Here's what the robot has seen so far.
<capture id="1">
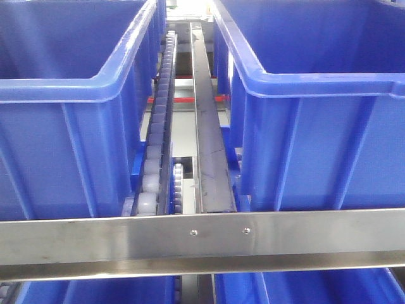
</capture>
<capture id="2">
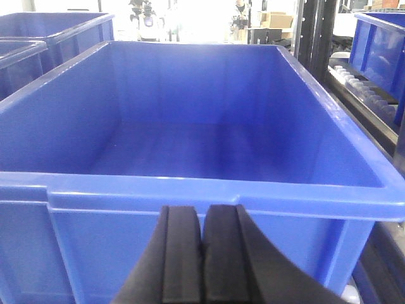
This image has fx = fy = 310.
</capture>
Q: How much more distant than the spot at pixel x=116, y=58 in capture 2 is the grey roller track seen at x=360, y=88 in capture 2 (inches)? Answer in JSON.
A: {"estimate_in": 10.7}
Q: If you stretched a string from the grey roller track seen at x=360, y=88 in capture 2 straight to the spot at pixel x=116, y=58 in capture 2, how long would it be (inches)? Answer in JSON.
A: {"estimate_in": 26.5}
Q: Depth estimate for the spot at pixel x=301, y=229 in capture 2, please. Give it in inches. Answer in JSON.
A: {"estimate_in": 9.0}
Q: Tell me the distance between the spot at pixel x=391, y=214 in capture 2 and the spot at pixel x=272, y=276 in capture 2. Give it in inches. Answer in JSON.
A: {"estimate_in": 6.6}
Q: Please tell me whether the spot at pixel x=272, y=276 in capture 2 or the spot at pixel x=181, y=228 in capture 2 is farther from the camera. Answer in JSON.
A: {"estimate": "spot at pixel x=181, y=228 in capture 2"}
